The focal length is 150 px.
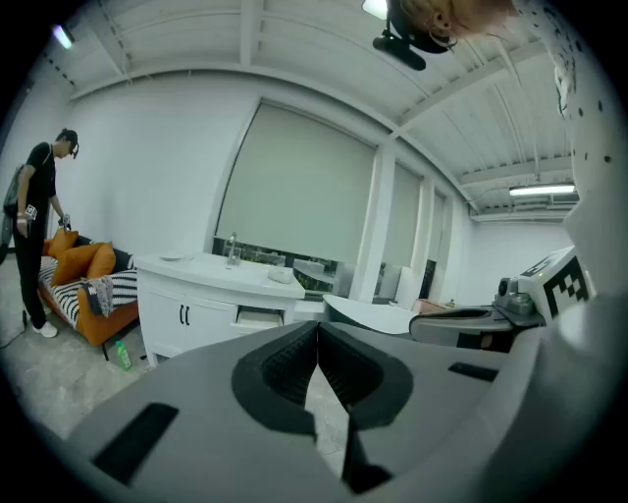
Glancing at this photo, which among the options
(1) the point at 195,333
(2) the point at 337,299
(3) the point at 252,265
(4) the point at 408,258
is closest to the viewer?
(1) the point at 195,333

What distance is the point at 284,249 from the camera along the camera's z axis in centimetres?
143.5

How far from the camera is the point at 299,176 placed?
4.646 ft

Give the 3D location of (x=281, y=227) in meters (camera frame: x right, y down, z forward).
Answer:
(-0.335, -0.222, 1.406)

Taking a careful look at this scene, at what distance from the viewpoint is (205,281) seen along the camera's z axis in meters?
0.64

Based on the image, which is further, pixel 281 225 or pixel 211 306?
pixel 281 225

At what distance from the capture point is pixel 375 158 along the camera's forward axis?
1704 mm

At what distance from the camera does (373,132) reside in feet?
4.86

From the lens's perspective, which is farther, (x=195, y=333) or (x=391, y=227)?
(x=391, y=227)

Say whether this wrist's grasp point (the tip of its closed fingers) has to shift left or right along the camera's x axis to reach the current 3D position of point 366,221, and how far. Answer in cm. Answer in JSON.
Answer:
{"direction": "right", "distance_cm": 60.8}

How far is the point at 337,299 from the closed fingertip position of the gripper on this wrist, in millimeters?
1359

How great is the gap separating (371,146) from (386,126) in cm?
36.5

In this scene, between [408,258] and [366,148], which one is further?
[408,258]

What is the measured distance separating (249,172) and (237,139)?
33.4 centimetres

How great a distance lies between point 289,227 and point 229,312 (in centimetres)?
94.2

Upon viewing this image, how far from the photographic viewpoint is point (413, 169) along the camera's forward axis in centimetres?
193.5

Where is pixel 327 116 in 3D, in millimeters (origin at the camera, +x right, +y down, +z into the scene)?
(136, -1578, 1392)

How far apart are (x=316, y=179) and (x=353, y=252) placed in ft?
3.04

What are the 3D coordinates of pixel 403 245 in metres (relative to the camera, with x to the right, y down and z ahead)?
(1.303, -0.076, 2.005)

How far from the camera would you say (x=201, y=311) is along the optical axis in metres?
0.67

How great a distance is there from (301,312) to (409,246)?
6.057ft

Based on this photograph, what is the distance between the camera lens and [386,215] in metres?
1.64

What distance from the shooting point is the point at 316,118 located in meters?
1.40

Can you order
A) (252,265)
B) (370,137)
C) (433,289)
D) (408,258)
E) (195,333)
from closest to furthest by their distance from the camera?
(195,333), (252,265), (370,137), (408,258), (433,289)

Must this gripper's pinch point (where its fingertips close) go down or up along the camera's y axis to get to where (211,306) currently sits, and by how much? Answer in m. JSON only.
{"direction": "down", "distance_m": 0.254}

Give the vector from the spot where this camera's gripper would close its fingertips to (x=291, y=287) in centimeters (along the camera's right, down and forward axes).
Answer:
(-15.1, 17.0, 75.8)

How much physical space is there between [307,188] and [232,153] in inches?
31.28
